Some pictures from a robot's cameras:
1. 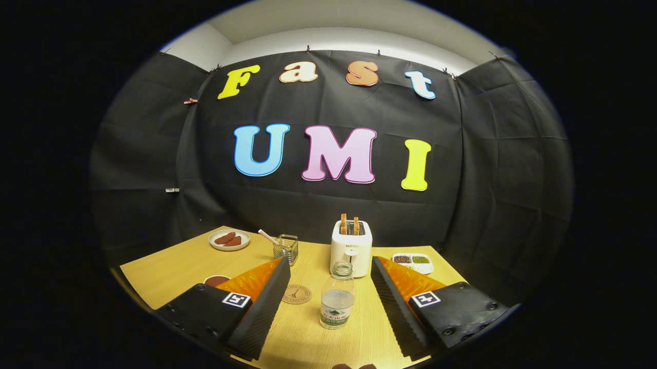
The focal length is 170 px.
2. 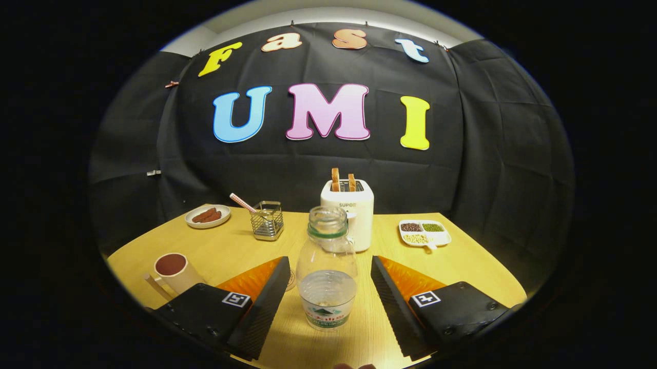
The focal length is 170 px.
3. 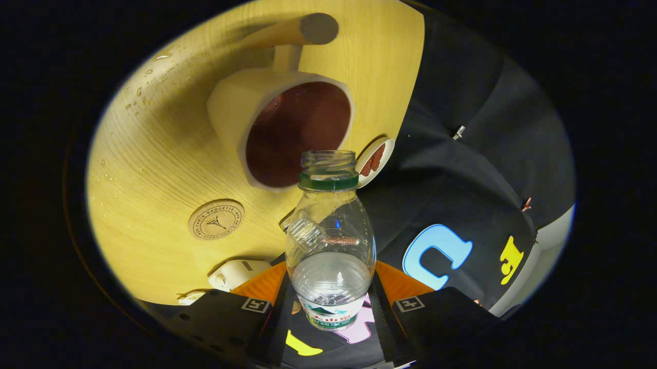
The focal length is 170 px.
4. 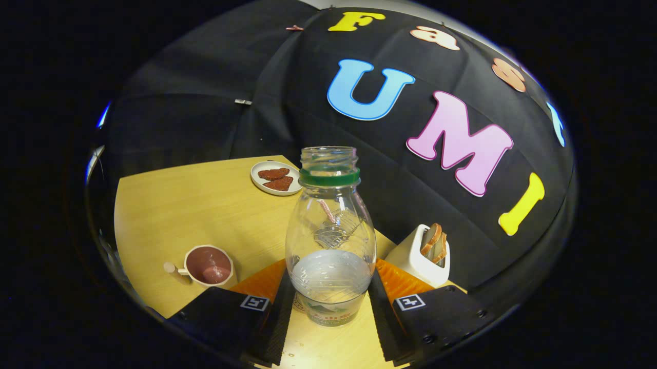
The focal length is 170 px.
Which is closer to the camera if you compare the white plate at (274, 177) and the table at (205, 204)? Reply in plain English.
For the white plate at (274, 177) versus the table at (205, 204), closer to the camera is the table.
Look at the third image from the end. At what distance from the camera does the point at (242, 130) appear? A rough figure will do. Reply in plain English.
From where the picture was taken, the point at (242, 130) is about 611 mm away.
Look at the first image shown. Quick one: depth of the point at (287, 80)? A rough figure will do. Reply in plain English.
The distance between the camera and the point at (287, 80) comes out to 719 mm.
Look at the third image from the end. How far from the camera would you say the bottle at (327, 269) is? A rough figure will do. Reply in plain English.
Looking through the camera, the bottle at (327, 269) is about 113 mm away.
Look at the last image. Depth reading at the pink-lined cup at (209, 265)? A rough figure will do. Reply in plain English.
The z-distance from the camera to the pink-lined cup at (209, 265) is 210 mm.
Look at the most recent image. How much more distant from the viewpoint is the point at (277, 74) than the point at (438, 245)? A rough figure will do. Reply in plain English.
From the camera, the point at (277, 74) is more distant than the point at (438, 245) by 365 mm.
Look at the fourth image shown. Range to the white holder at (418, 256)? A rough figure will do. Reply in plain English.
The range from the camera to the white holder at (418, 256) is 271 mm.
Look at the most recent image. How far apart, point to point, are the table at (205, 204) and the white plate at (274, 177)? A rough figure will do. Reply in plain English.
A straight line from the table at (205, 204) to the white plate at (274, 177) would be 275 mm long.
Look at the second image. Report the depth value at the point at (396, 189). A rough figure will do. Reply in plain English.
The point at (396, 189) has a depth from the camera of 694 mm.
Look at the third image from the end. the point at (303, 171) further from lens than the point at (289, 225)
yes
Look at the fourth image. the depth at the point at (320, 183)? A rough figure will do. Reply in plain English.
The estimated depth of the point at (320, 183) from the camera is 86 mm.
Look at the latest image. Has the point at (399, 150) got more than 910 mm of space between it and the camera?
no
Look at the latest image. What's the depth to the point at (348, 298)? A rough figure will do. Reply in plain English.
The point at (348, 298) appears at a camera distance of 92 mm.
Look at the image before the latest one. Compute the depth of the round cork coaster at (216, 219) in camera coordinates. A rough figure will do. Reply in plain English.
The round cork coaster at (216, 219) appears at a camera distance of 206 mm.
